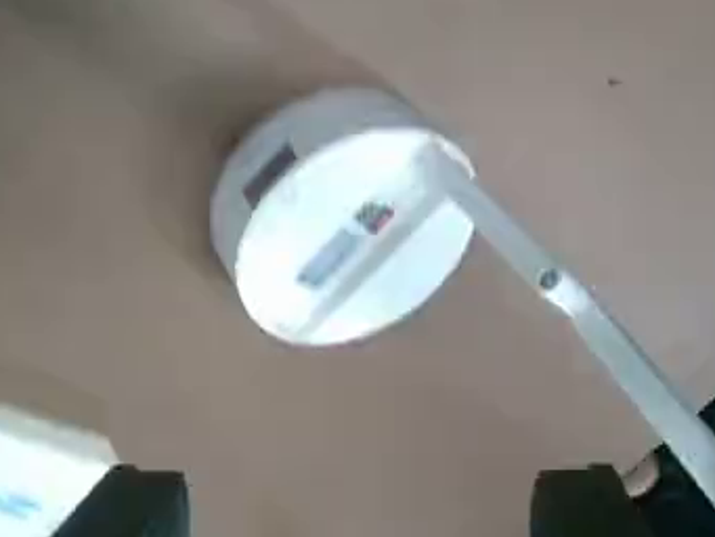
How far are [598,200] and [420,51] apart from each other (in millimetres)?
179

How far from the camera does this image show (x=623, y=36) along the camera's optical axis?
397 mm

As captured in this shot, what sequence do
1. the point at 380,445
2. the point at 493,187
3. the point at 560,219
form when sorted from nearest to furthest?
1. the point at 493,187
2. the point at 560,219
3. the point at 380,445

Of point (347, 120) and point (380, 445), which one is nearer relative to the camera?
point (347, 120)

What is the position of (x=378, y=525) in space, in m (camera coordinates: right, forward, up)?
(0.016, 0.602, -0.187)

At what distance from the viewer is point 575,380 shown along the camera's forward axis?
602 millimetres

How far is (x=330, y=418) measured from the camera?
19.42 inches

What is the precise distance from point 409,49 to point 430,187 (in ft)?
0.206

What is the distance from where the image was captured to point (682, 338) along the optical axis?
63.9 cm

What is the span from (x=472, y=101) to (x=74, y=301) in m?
0.200

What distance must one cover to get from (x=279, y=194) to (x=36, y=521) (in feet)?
0.703

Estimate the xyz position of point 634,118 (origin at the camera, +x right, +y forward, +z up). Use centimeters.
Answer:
(15.5, 44.1, 8.4)

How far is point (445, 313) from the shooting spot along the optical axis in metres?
0.478

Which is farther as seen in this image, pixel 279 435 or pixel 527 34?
pixel 279 435

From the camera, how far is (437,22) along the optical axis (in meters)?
0.345

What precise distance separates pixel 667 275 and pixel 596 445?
191mm

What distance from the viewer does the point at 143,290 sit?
0.370 metres

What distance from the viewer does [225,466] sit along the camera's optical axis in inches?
18.81

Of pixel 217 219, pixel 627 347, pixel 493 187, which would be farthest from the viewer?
pixel 493 187

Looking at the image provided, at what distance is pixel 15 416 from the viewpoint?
1.242 feet

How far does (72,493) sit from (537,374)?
1.028ft

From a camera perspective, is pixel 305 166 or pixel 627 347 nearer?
pixel 627 347

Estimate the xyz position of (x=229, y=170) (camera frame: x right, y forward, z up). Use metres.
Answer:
(-0.053, 0.343, 0.041)
